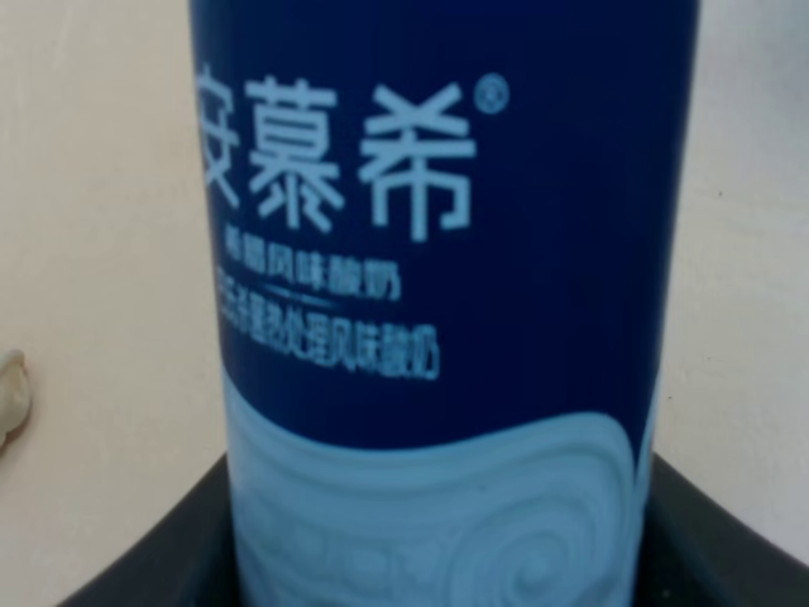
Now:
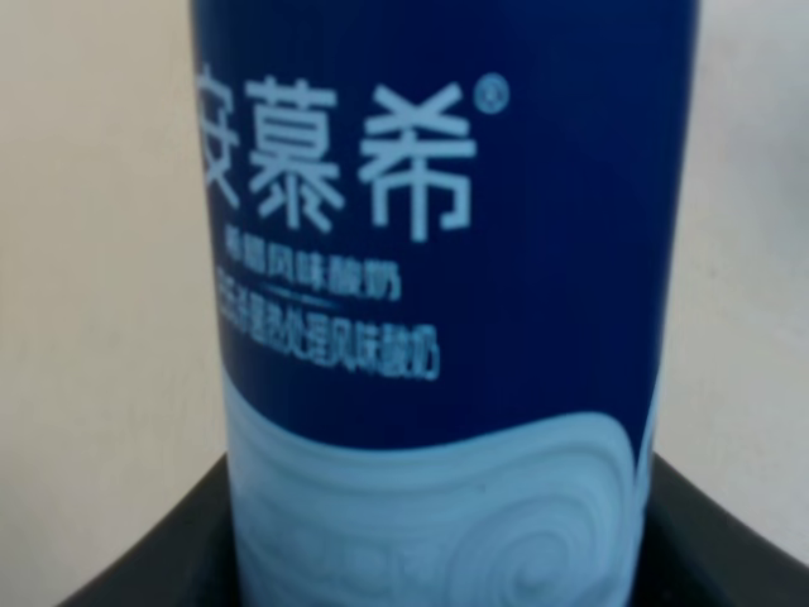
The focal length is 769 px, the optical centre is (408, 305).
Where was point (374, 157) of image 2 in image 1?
moved
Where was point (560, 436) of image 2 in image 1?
moved
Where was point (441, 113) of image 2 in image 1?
moved
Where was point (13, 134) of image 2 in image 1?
[48, 276]
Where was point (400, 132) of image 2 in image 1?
moved
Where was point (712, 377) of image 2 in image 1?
[754, 293]
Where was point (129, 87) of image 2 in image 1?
[135, 203]
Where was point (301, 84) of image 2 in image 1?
moved
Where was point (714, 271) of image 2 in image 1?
[724, 189]
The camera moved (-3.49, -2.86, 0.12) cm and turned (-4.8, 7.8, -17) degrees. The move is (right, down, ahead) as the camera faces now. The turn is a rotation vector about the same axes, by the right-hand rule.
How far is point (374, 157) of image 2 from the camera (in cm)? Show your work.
Same point in image 1: it moved, so can't triangulate
Depth ≈ 6.1 cm
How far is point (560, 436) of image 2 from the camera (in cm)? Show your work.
Same point in image 1: it moved, so can't triangulate
Depth ≈ 7.3 cm
